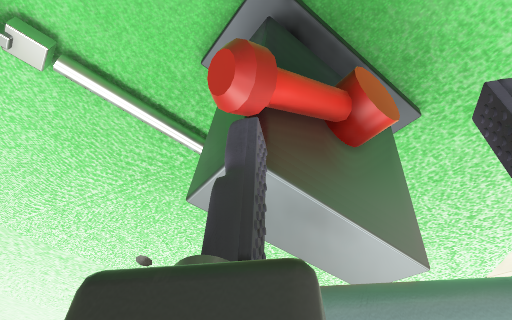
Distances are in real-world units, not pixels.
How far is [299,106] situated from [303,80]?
0.013m

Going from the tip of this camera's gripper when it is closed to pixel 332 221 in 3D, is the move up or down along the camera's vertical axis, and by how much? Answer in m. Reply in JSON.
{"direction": "down", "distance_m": 0.042}

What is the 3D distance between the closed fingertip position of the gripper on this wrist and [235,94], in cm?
2.2

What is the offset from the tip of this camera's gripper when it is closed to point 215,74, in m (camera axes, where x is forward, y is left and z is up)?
(0.017, 0.020, 0.026)

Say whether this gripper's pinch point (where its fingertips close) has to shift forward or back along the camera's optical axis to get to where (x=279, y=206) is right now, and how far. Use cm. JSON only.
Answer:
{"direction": "forward", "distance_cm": 3.8}

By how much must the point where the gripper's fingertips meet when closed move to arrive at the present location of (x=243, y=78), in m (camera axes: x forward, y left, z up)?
(0.007, 0.008, 0.022)

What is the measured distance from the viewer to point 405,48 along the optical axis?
248mm

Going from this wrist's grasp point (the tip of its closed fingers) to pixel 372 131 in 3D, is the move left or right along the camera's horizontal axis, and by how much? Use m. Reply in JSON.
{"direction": "right", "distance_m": 0.068}

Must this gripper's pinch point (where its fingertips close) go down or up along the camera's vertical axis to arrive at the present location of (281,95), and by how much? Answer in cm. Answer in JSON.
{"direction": "up", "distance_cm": 1.9}

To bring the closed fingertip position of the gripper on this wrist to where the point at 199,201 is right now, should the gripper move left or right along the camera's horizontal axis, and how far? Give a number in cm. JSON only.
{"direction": "left", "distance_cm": 3.2}

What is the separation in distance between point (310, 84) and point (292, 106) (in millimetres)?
15

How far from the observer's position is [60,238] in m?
0.563

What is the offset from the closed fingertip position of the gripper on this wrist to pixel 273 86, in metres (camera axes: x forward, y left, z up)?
(0.014, -0.004, 0.020)

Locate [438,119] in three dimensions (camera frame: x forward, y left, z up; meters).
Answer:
(0.291, -0.169, 0.037)

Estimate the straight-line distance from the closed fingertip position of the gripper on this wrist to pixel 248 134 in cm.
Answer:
1.3

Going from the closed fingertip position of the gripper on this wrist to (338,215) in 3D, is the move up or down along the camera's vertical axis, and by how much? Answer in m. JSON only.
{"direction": "down", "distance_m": 0.038}

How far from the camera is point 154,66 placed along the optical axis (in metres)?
0.287

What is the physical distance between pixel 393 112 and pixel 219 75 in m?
0.117

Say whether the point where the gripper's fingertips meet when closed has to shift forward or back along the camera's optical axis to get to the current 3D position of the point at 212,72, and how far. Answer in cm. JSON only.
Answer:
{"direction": "forward", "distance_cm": 1.8}

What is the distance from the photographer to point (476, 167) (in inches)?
12.89
